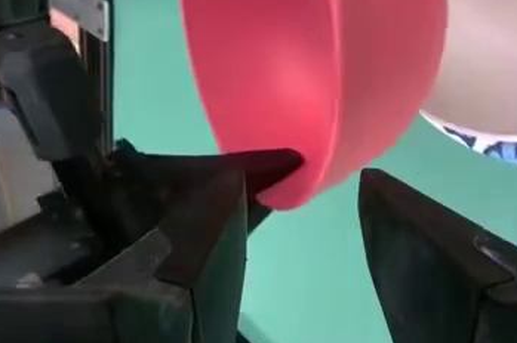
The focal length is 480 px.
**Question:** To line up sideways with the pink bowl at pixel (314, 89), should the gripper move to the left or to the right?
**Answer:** right

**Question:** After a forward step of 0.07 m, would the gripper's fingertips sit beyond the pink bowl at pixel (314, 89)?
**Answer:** No.

